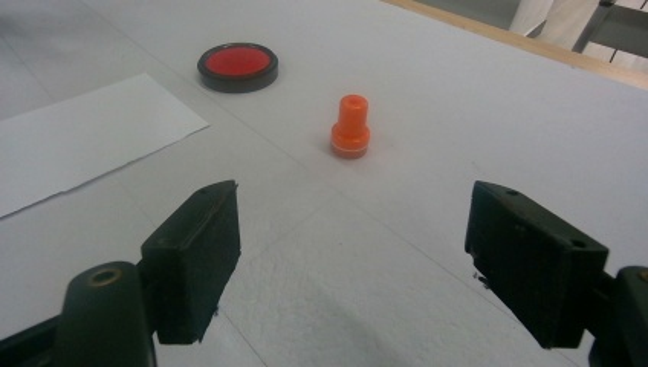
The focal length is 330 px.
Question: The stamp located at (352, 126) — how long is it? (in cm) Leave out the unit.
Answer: 4.1

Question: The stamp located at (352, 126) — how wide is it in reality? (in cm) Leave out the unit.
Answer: 2.2

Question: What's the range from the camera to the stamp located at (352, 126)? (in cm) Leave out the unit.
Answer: 21.2

